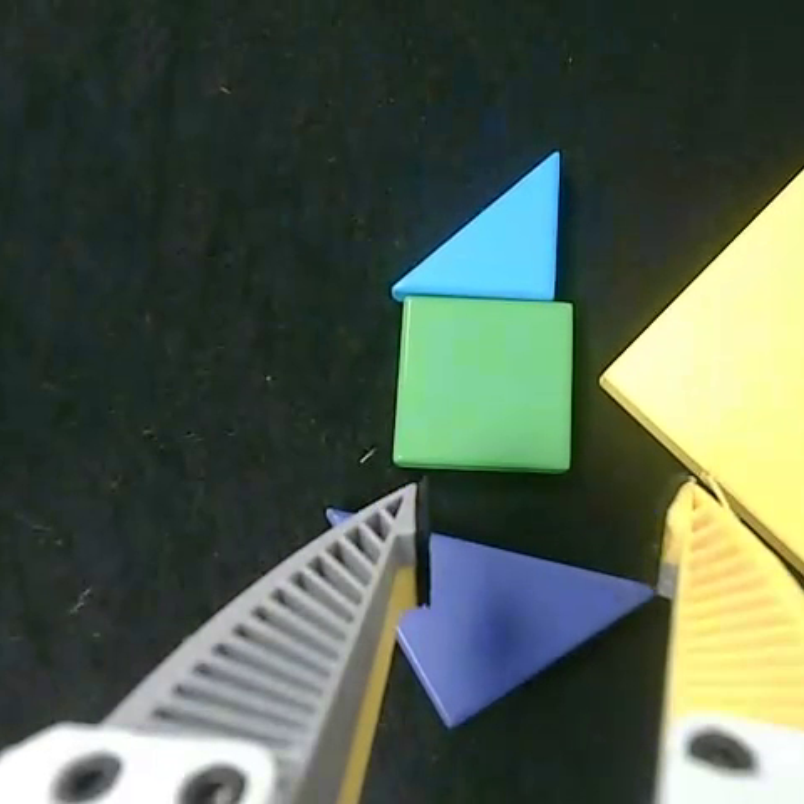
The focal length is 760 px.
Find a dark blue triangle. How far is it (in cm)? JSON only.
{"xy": [505, 620], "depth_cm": 14.7}
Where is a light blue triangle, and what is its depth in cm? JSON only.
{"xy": [498, 245], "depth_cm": 16.3}
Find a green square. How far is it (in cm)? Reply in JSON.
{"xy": [484, 381], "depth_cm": 15.4}
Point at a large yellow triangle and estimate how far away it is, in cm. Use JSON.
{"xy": [756, 377], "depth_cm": 15.6}
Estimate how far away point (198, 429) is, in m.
0.168
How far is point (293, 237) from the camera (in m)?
0.177
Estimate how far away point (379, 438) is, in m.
0.167
